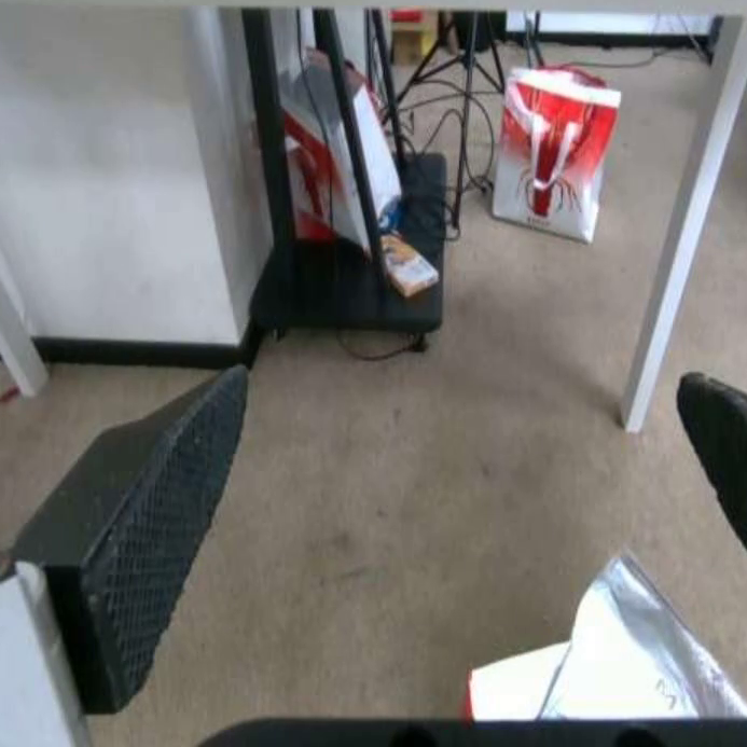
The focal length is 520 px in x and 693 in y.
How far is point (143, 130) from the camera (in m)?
0.874
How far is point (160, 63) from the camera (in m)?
0.819
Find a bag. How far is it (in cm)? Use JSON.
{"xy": [559, 109], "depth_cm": 132.0}
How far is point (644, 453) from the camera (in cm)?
98.1
